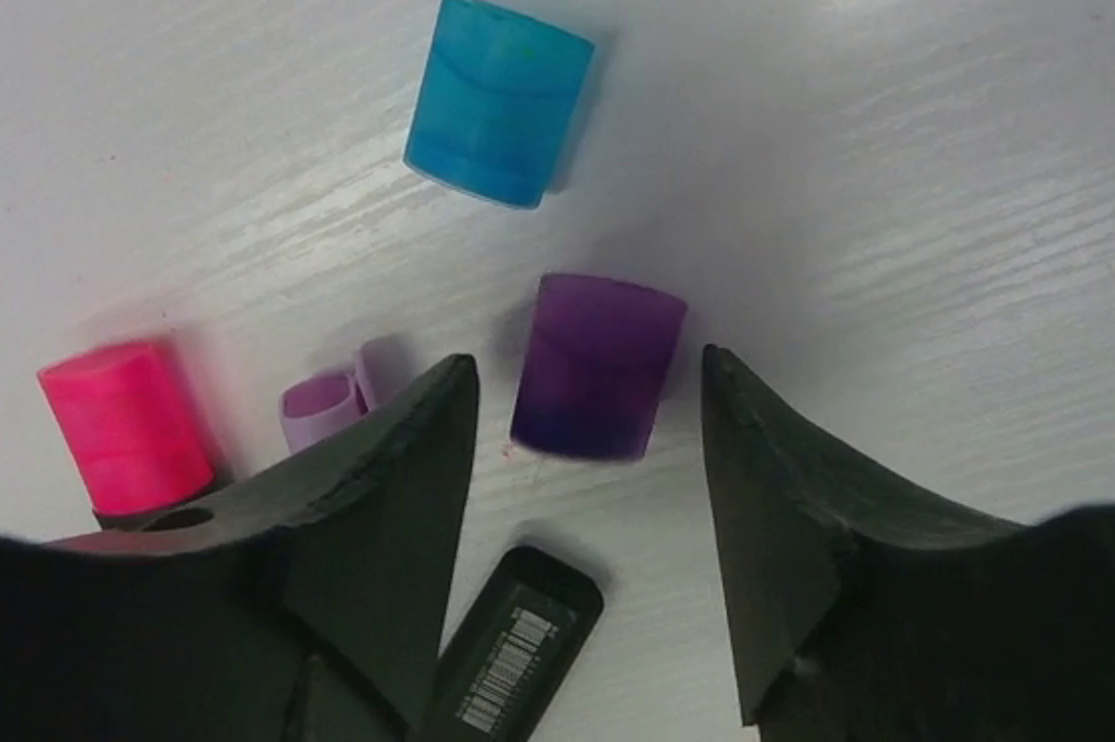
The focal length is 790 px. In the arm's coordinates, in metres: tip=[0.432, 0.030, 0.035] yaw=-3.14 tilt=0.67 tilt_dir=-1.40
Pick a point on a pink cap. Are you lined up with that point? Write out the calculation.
Pink cap: pixel (121, 403)
Spot straight below the gripper: (588, 369)
Gap right in the picture ~ -0.093 m
Gap up in the picture ~ -0.008 m
Picture right, in the arm's axes = (cos(yaw), sin(yaw)) = (cos(-3.14), sin(-3.14)) = (-1.000, -0.002)
Picture up, in the arm's axes = (-sin(yaw), cos(yaw)) = (0.002, -1.000)
Move = gap right * picture right + gap up * picture up = -0.093 * (-1.000, -0.002) + (-0.008) * (0.002, -1.000) = (0.093, 0.008) m
New position = tip + move = (0.432, 0.030) + (0.093, 0.008) = (0.525, 0.038) m
Length of the move = sqrt(0.093**2 + 0.008**2) = 0.093 m
Lined up (within 0.02 m)? 0.093 >= 0.02, so no
